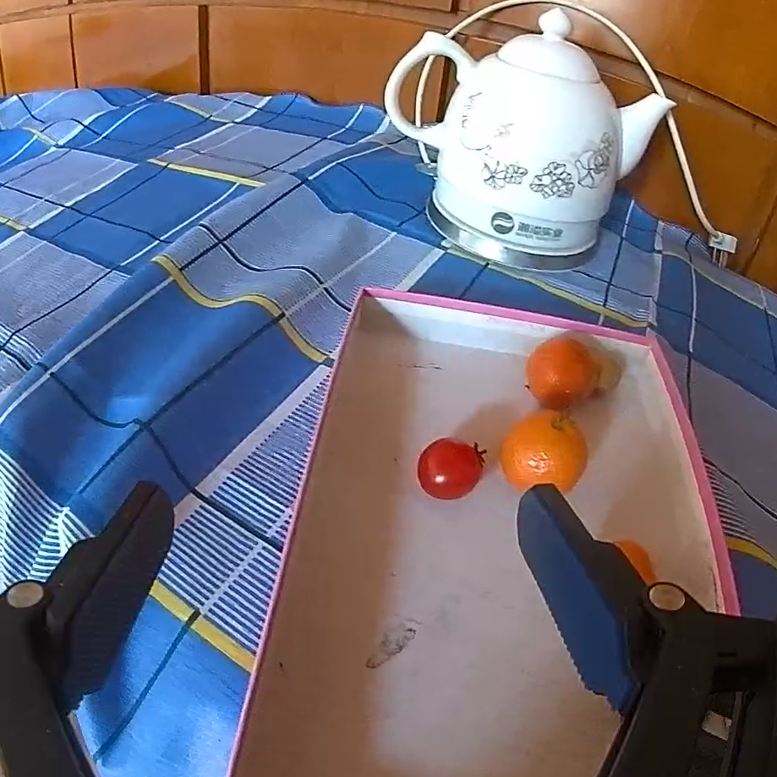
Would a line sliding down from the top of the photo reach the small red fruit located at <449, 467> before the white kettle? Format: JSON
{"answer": "no"}

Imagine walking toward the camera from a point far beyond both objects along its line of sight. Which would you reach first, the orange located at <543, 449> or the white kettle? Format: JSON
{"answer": "the white kettle"}

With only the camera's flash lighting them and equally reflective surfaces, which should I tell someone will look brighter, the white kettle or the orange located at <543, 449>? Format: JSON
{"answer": "the orange"}

